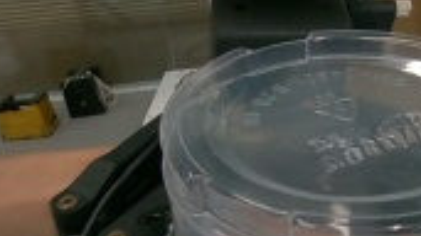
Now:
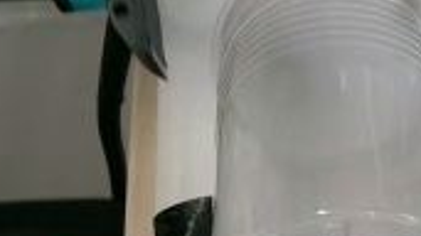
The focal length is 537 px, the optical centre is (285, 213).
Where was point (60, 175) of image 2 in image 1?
out of view
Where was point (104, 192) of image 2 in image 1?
out of view
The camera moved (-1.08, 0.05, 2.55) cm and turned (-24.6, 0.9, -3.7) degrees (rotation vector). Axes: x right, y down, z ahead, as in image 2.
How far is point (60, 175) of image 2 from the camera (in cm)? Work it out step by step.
Match in image 1: out of view, so can't triangulate
Estimated depth ≈ 108.3 cm
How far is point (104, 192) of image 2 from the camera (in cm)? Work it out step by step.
Match in image 1: out of view, so can't triangulate
Estimated depth ≈ 104.8 cm
